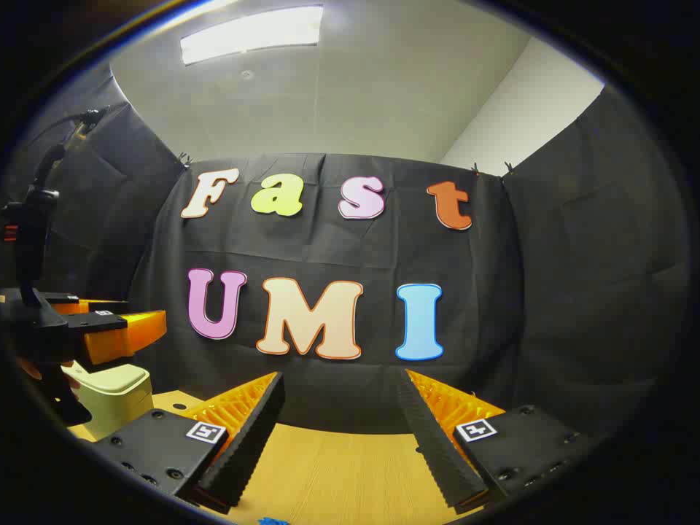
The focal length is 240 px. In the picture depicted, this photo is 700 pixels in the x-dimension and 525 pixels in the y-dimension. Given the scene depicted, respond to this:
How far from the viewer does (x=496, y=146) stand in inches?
53.61

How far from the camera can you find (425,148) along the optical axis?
99.11 inches

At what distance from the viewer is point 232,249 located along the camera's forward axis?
0.96 meters

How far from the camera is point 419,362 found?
2.442 feet

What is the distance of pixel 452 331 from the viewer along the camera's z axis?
771mm

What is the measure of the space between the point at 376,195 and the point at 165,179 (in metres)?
1.29

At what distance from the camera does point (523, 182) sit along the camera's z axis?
0.85m

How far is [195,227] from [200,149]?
8.291 feet

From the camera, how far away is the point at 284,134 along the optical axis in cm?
245.0

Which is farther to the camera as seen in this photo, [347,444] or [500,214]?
[500,214]

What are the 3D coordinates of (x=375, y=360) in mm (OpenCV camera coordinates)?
(94, 378, 762)

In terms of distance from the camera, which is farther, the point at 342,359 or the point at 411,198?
the point at 411,198

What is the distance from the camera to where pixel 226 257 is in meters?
0.95

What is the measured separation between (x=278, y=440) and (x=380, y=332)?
590 mm

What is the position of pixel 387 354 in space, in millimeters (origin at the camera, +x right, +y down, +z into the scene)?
(134, 355, 766)

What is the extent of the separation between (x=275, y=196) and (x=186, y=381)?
1077 millimetres

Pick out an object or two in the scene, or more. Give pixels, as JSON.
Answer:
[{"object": "wooden counter", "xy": [343, 474]}, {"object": "pale garbage bin", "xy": [111, 398]}]

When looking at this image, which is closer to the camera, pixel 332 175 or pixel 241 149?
pixel 332 175
